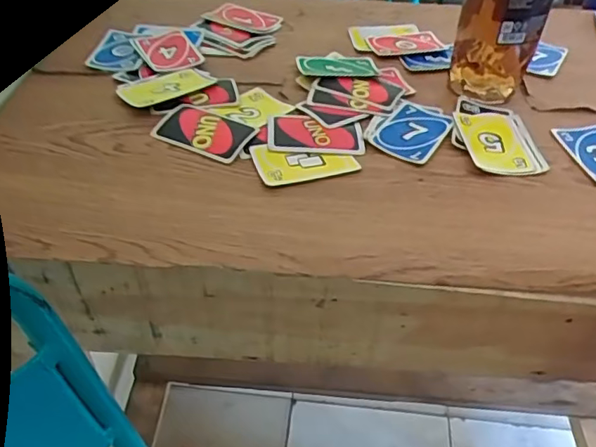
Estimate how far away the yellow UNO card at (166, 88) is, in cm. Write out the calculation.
Edge pixels: (121, 100), (212, 77)
Real size ≈ 9.2 cm
Size in pixels = √((212 - 121)² + (100 - 77)²) = 94 px
Focal length ≈ 560 px
Distance = focal length · real size / size in pixels = 560 · 9.2 / 94 = 54.8 cm
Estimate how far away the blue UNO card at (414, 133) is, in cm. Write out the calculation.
Edge pixels: (373, 118), (440, 145)
Real size ≈ 6.7 cm
Size in pixels = √((440 - 373)² + (145 - 118)²) = 72 px
Distance = focal length · real size / size in pixels = 560 · 6.7 / 72 = 52.1 cm
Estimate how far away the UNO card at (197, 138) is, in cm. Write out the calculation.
Edge pixels: (162, 117), (243, 147)
Real size ≈ 7.7 cm
Size in pixels = √((243 - 162)² + (147 - 117)²) = 86 px
Distance = focal length · real size / size in pixels = 560 · 7.7 / 86 = 50.1 cm
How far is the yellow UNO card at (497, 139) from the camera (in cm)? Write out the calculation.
Edge pixels: (454, 112), (540, 172)
Real size ≈ 9.6 cm
Size in pixels = √((540 - 454)² + (172 - 112)²) = 105 px
Distance = focal length · real size / size in pixels = 560 · 9.6 / 105 = 51.2 cm
